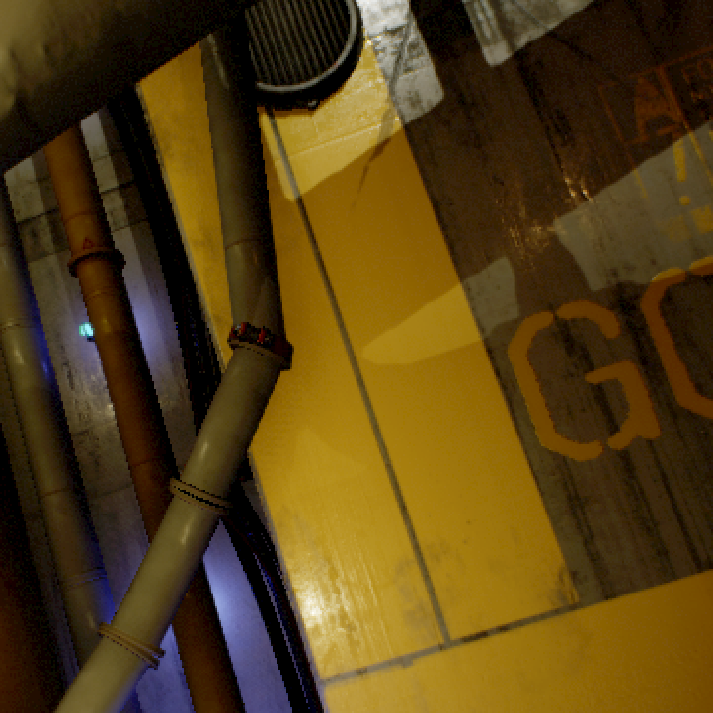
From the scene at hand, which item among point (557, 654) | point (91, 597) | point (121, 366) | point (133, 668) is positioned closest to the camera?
point (133, 668)

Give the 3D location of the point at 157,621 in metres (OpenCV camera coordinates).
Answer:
(-0.89, 1.19, 2.63)

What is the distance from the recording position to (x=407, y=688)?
9.51 ft

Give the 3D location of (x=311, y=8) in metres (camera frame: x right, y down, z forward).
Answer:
(-0.28, -1.90, 3.82)

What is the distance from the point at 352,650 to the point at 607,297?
219 cm

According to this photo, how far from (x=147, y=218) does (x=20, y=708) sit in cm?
292

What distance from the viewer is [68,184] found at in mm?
3707

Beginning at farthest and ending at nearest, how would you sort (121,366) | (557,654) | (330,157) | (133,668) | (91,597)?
1. (330,157)
2. (121,366)
3. (91,597)
4. (557,654)
5. (133,668)

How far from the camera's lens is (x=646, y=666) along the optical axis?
9.52 feet

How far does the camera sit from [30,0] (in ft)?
8.14

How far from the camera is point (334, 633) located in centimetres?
298

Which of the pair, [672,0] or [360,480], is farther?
[672,0]

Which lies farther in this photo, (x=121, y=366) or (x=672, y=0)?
(x=672, y=0)

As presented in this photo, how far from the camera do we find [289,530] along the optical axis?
3.12 metres

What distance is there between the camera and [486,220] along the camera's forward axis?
351 centimetres

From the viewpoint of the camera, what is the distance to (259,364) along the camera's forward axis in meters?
2.93

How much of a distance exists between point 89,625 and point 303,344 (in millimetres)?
1856

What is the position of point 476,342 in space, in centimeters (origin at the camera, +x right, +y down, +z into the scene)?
(60, -5, 334)

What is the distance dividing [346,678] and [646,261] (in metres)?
2.57

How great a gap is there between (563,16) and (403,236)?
4.87 ft

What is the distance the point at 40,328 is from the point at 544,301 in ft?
9.21

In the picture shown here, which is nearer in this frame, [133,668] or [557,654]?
[133,668]

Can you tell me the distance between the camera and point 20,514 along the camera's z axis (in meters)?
3.39
